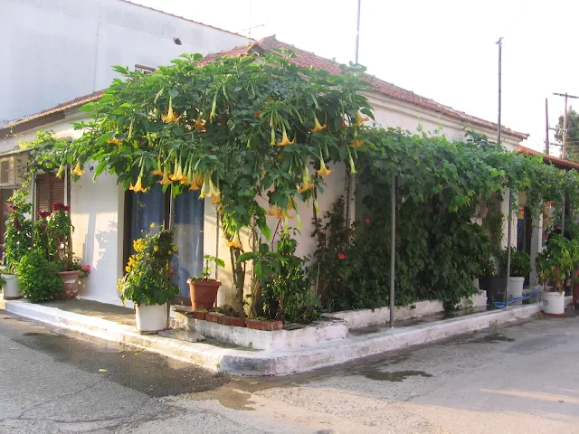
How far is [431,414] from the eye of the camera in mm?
4996

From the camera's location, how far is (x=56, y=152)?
33.1 ft

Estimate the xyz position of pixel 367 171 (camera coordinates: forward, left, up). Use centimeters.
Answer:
(874, -127, 74)

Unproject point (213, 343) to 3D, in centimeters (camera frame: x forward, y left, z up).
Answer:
(700, 99, -164)

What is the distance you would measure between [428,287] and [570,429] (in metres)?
5.18

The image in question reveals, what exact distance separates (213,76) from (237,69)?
12.4 inches

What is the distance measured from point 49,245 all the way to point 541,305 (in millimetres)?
10079

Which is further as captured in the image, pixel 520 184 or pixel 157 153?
pixel 520 184

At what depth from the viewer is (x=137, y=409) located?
495 centimetres

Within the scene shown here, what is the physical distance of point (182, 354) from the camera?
6.72 metres

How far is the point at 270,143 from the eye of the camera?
630 centimetres

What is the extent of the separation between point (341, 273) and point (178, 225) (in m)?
2.87

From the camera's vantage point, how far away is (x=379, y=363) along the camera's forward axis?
22.5 ft

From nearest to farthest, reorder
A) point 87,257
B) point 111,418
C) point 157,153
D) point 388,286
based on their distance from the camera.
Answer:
point 111,418, point 157,153, point 388,286, point 87,257

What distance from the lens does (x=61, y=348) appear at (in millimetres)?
7242

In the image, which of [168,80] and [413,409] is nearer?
[413,409]

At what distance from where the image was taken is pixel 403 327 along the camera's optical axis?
8.30 metres

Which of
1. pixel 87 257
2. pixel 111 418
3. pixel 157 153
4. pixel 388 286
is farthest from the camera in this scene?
pixel 87 257

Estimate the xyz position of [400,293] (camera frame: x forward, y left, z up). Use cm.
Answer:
(912, -188, -129)

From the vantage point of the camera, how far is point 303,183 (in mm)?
6195

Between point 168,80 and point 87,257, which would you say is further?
point 87,257

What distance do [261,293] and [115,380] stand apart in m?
2.27

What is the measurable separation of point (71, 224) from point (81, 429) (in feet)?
22.4
